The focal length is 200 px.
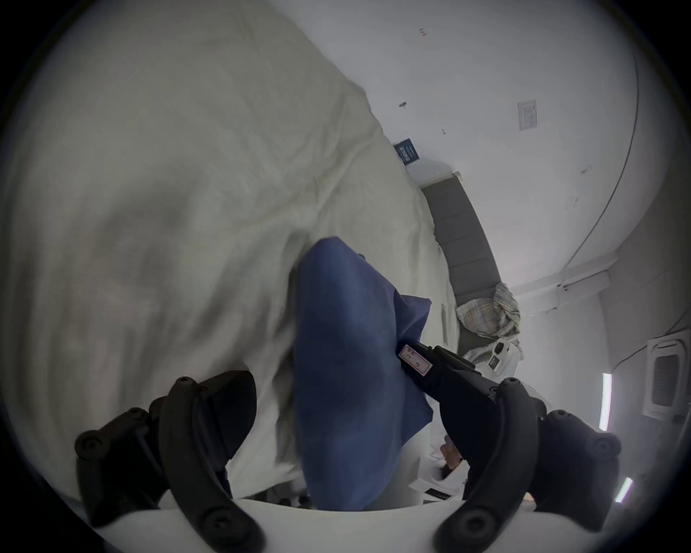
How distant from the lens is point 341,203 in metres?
0.23

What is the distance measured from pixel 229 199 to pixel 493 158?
64.93 inches

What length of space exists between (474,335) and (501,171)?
49.87 inches

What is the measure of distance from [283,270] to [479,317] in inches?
36.62

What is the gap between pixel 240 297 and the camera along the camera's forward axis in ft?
0.35

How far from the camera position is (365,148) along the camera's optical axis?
40.0cm

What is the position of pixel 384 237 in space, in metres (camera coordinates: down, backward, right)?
(-0.068, -0.345, 0.066)

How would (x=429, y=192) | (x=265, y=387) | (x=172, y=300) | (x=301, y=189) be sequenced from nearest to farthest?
(x=172, y=300), (x=265, y=387), (x=301, y=189), (x=429, y=192)

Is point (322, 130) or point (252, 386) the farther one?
point (322, 130)

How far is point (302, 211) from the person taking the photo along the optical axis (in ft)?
0.55

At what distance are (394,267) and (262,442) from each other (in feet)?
1.06

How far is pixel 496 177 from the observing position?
1185mm

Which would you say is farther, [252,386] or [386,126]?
[386,126]

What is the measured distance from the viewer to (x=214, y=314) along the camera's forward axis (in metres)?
0.09

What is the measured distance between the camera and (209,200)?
95 millimetres

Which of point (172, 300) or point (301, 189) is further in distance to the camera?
point (301, 189)

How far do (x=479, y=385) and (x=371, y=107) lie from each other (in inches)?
47.64

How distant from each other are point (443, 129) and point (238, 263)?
134.6 centimetres

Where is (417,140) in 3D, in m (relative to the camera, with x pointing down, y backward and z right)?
(-0.826, -1.010, 0.432)

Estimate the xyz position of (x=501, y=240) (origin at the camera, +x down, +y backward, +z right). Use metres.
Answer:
(-0.422, -1.894, 1.787)

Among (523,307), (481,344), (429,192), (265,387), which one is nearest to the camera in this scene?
(265,387)

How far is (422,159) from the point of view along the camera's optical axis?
3.733ft

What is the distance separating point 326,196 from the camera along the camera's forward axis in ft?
0.69
